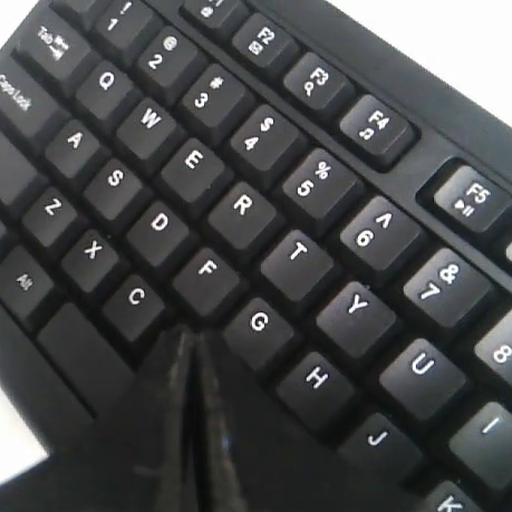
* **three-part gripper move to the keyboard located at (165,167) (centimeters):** left by 0.7; up by 4.0; forward by 5.0
